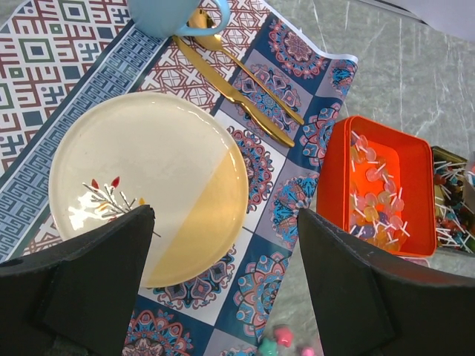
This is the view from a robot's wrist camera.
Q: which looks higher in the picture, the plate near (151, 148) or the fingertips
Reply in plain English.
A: In the picture, the plate near (151, 148) appears higher than the fingertips.
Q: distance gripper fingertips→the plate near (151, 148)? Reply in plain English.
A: Measured from the fingertips, the plate near (151, 148) is 0.195 metres away.
